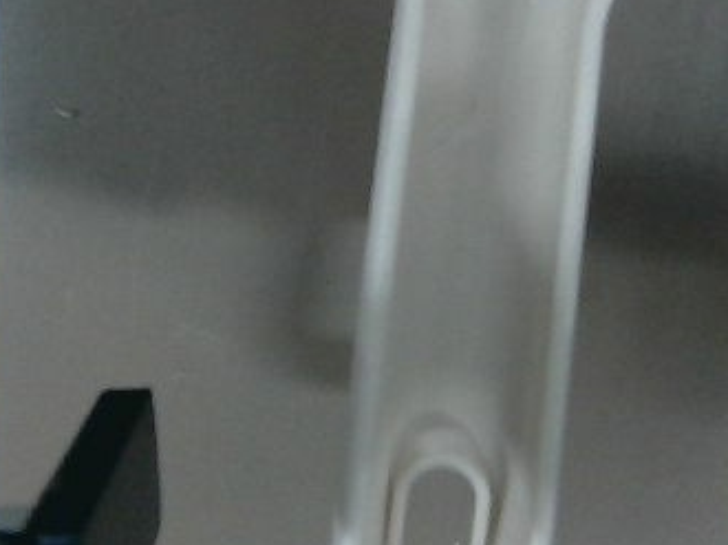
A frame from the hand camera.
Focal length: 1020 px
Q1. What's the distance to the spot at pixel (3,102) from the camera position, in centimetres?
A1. Measured from the camera, the spot at pixel (3,102) is 21.0 cm away.

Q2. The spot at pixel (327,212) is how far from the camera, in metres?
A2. From the viewpoint of this photo, the spot at pixel (327,212) is 0.212 m away.

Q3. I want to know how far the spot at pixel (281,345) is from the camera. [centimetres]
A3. Relative to the camera, the spot at pixel (281,345) sits at a depth of 21.9 cm.

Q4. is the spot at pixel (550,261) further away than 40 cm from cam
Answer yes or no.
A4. No.

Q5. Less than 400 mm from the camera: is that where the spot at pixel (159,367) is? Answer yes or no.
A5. Yes.

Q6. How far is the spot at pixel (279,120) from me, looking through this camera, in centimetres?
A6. From the lens, the spot at pixel (279,120) is about 20.9 cm away.

